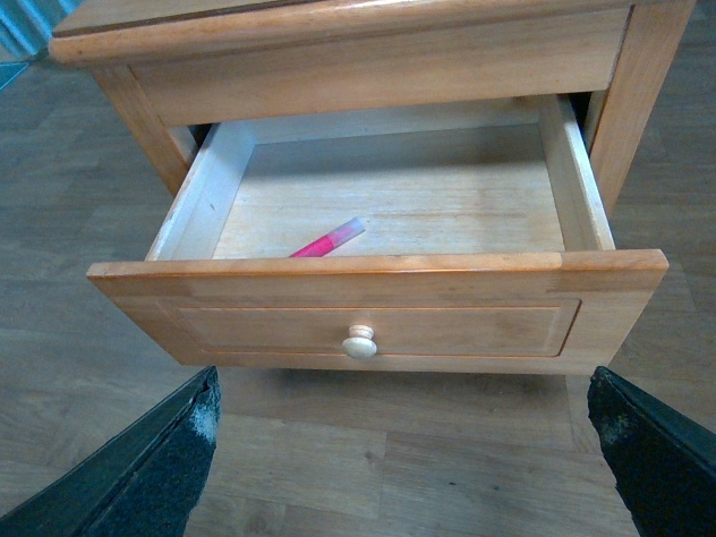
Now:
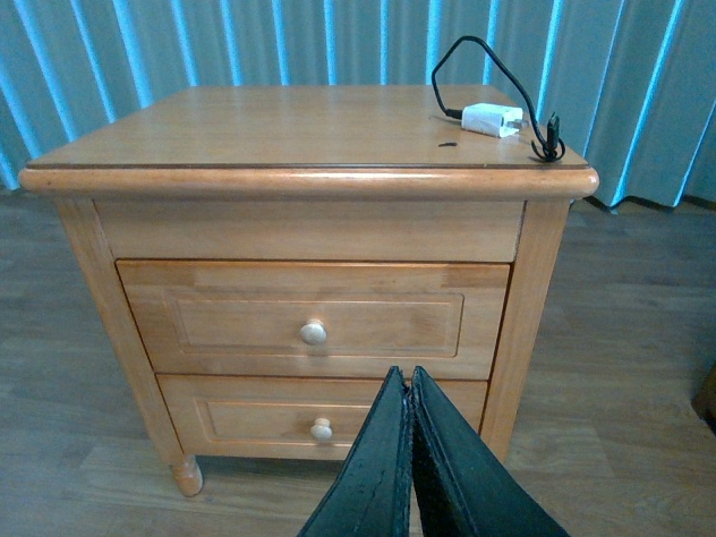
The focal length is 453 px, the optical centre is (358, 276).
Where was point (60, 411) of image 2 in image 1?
hidden
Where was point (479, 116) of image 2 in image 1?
out of view
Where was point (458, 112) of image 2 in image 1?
out of view
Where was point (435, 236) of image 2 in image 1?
[511, 66]
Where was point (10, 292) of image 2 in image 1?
[87, 162]
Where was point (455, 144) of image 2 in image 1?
out of view
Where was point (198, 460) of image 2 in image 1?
hidden
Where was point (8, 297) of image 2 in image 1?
[86, 166]
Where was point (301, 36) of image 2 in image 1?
out of view
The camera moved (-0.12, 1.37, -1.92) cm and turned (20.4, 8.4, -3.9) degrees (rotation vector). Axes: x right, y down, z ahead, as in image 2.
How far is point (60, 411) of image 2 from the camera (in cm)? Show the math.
Same point in image 1: hidden, so can't triangulate
Estimated depth ≈ 78.2 cm
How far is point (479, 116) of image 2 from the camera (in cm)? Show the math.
Same point in image 1: out of view, so can't triangulate
Estimated depth ≈ 42.9 cm
